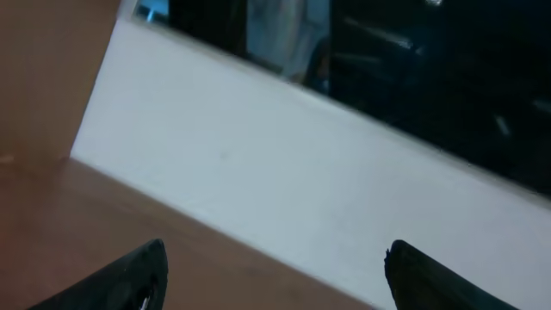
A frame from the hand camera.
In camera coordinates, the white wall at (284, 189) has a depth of 624 mm.
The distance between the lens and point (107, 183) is 632 mm.
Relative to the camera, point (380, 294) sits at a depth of 624 mm.
